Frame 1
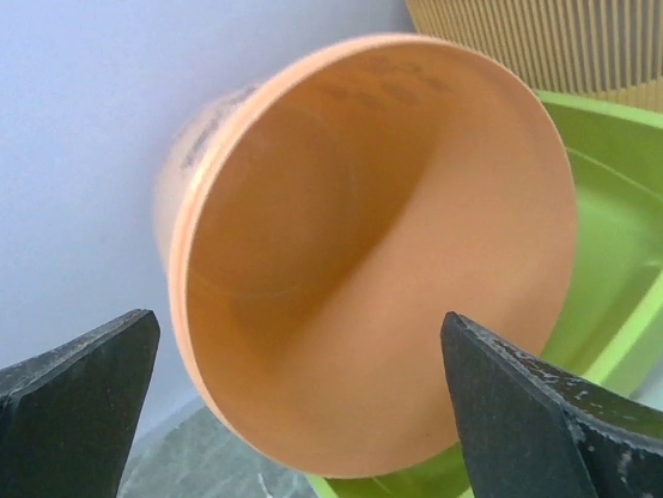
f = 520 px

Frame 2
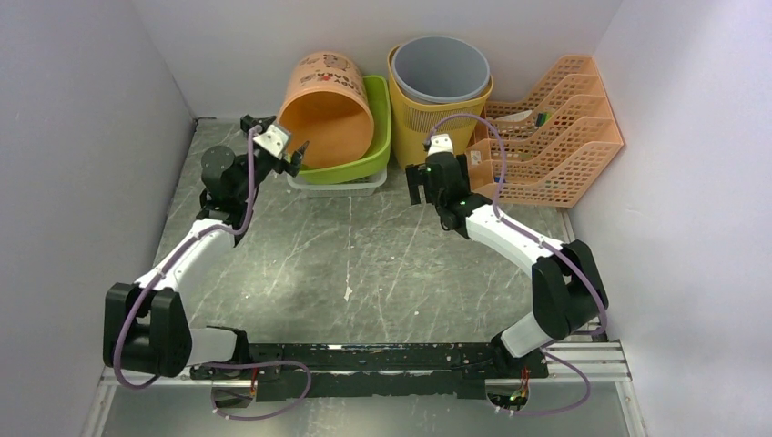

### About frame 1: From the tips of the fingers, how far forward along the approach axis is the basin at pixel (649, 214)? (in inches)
5.5 in from the fingertips.

